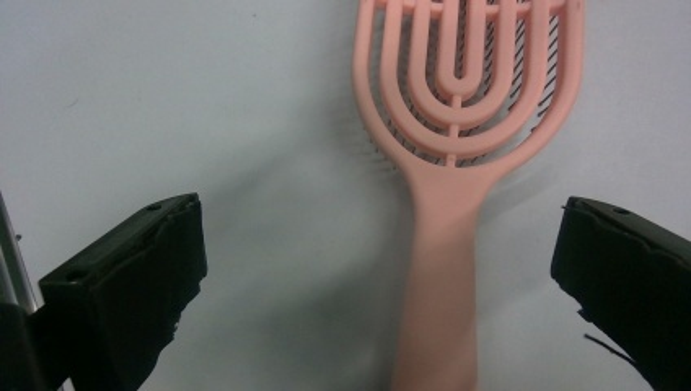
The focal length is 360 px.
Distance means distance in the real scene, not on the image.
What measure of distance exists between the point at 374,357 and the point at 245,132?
10.7cm

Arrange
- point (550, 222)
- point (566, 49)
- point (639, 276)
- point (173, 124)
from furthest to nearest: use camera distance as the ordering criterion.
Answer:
point (173, 124) > point (550, 222) > point (566, 49) > point (639, 276)

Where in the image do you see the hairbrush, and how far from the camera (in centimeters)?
(455, 202), 11.7 centimeters

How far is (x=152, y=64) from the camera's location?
6.54 inches

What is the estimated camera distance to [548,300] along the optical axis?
13.1 cm

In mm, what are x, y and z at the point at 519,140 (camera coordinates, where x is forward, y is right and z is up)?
(142, 70, 22)

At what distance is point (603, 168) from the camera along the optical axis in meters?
0.138

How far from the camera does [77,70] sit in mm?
169

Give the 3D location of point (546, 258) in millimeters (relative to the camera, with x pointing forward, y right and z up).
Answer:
(134, 77, -24)

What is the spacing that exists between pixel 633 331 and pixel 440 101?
8.4cm

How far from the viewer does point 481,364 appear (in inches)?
5.11

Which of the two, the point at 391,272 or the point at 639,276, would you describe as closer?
the point at 639,276

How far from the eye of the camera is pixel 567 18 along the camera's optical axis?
0.370 ft

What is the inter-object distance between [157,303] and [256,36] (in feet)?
0.439

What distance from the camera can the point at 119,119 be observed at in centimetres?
16.2

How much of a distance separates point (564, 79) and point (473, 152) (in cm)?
3.5

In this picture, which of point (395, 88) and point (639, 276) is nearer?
point (639, 276)

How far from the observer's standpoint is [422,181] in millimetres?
118
